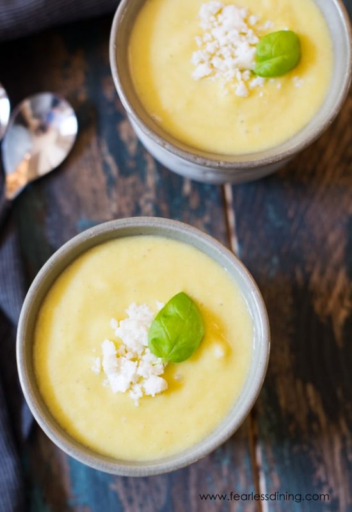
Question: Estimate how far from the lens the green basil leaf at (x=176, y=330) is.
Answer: 16.5 inches.

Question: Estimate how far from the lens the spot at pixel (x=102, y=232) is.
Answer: 17.6 inches.

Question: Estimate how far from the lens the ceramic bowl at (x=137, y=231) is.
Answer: 17.8 inches.

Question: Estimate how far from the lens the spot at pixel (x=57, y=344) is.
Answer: 17.4 inches.

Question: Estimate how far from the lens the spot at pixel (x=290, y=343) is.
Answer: 20.1 inches.

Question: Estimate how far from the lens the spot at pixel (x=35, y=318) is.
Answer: 17.6 inches.

